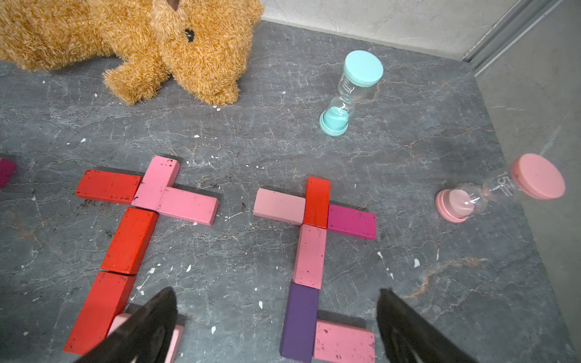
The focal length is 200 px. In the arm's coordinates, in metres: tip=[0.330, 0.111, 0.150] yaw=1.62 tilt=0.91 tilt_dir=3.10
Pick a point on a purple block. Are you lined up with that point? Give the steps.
Purple block: at (300, 320)
Going straight down, the gripper lands at: (265, 289)
Error right in the picture ≈ 0.035 m
Error up in the picture ≈ -0.025 m
Picture right, in the arm's axes = (cos(yaw), sin(yaw)) = (cos(1.62), sin(1.62)) = (-0.049, 0.999)
Picture up, in the arm's axes = (-sin(yaw), cos(yaw)) = (-0.999, -0.049)
Move = error right · picture right + error up · picture up = 0.035 · (-0.049, 0.999) + (-0.025) · (-0.999, -0.049) = (0.023, 0.036) m
Goal = tip + move = (0.330, 0.111) + (0.023, 0.036) = (0.353, 0.147) m
Length of the move = √(0.023² + 0.036²) = 0.043 m
Lined up (within 0.02 m)? 0.043 ≥ 0.02, so no
